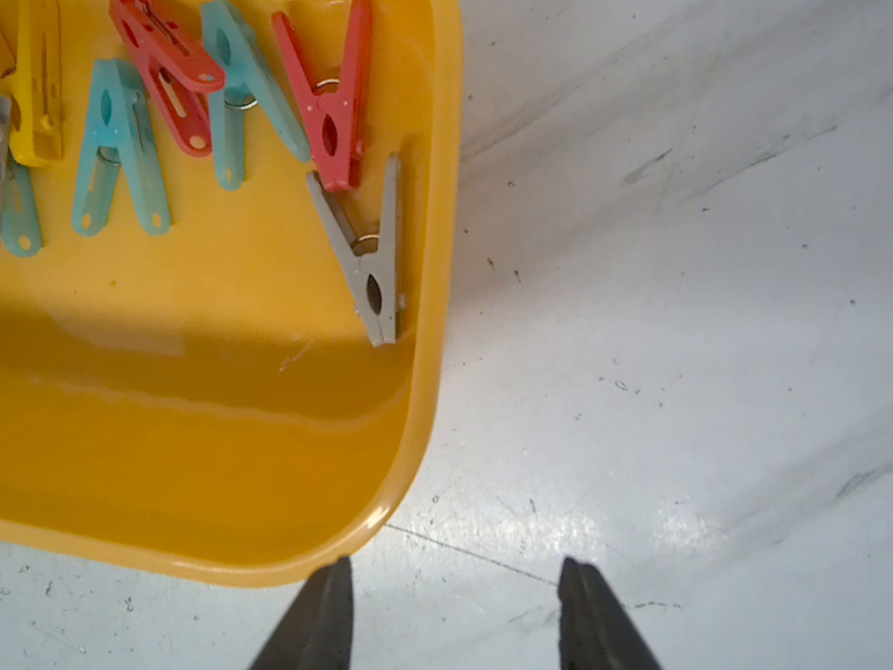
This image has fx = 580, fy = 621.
Give the horizontal offset in the image from the fingertips to the shallow yellow plastic tub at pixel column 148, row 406. Answer: 112 mm to the left
How far would the fingers have to move in a straight line to touch the red clothespin at pixel column 178, row 67? Answer: approx. 167 mm
How far does the TCP still need to travel forward to reach the level of the shallow yellow plastic tub? Answer: approx. 100 mm
